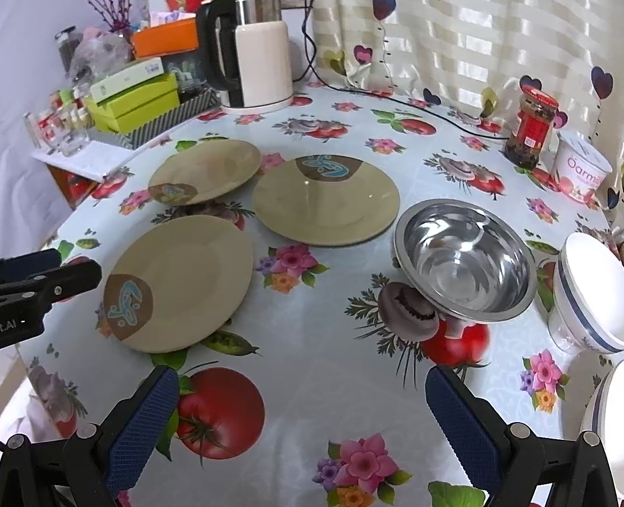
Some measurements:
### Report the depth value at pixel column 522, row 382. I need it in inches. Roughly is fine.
Pixel column 522, row 382 sits about 7 in away.

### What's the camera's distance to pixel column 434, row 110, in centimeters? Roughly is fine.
That's 53 cm.

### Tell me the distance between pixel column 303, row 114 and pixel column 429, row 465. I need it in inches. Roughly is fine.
approx 21 in

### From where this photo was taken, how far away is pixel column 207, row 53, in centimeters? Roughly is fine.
Estimated at 37 cm.

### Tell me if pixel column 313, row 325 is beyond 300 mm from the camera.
nope

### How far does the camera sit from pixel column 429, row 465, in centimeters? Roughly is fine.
Close to 14 cm.

